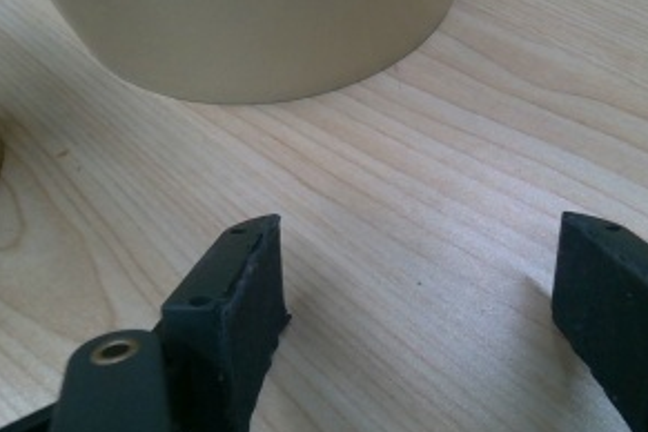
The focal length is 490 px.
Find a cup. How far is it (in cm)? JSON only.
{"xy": [219, 23], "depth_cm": 11.4}
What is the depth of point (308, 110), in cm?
13.6
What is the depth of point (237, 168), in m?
0.126
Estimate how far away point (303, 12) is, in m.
0.116
